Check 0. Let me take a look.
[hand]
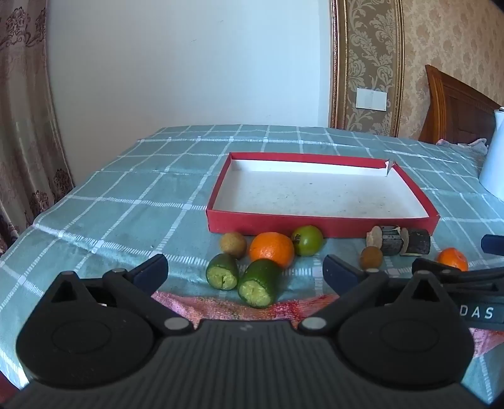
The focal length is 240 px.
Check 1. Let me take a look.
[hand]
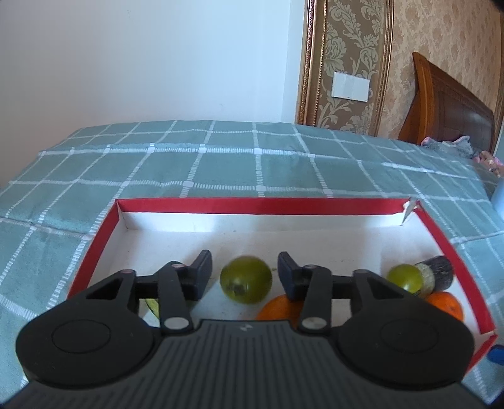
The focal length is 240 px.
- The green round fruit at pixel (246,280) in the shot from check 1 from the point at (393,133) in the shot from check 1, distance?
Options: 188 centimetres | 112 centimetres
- 112 centimetres
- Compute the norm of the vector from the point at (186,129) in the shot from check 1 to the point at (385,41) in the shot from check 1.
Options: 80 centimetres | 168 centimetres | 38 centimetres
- 80 centimetres
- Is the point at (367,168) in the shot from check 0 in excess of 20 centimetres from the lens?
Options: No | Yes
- Yes
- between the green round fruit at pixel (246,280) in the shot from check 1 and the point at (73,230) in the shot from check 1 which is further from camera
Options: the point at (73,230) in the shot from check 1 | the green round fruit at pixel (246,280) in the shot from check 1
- the point at (73,230) in the shot from check 1
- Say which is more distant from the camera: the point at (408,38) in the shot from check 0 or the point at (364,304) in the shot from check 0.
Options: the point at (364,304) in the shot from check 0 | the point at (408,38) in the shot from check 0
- the point at (408,38) in the shot from check 0
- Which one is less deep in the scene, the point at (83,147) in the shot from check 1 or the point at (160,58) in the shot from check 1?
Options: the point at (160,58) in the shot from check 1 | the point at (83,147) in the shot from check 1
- the point at (83,147) in the shot from check 1
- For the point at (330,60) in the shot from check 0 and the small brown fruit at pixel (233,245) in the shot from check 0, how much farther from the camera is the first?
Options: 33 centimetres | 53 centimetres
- 53 centimetres
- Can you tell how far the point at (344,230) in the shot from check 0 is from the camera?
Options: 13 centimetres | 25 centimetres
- 25 centimetres
